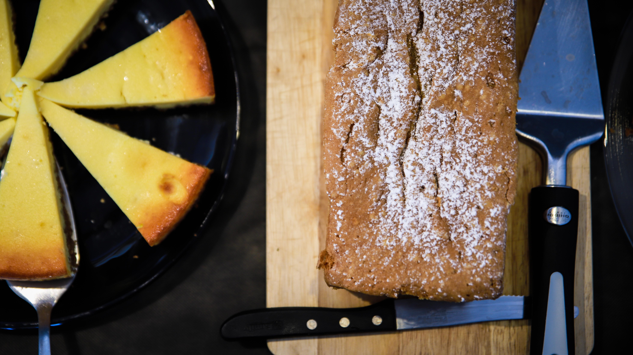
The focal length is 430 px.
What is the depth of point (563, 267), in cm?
26.1
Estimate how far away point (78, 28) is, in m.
0.29
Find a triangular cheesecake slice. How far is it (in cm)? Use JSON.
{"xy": [144, 74], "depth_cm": 28.4}
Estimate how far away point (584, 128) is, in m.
0.27
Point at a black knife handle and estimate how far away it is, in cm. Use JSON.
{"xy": [311, 319], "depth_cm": 27.0}
